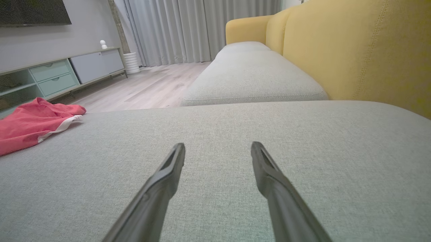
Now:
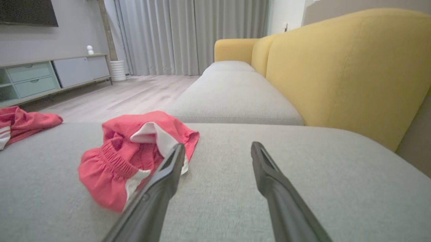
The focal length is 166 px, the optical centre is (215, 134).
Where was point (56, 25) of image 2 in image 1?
[69, 23]
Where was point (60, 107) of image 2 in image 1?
[82, 102]
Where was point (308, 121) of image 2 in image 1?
[333, 95]
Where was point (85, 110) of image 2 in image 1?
[105, 103]
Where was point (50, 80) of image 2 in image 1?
[69, 77]
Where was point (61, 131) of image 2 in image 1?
[85, 120]
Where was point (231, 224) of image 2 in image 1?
[264, 198]
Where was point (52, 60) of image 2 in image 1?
[69, 58]
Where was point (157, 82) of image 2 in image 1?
[170, 71]
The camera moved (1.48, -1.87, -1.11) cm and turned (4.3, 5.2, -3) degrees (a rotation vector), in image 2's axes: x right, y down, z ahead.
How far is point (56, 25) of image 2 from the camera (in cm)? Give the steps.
In image 1: (69, 23)
Lens distortion: too large to triangulate
Estimated depth ≈ 205.2 cm
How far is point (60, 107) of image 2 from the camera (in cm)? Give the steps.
In image 1: (82, 102)
Lens distortion: too large to triangulate
Estimated depth ≈ 183.8 cm
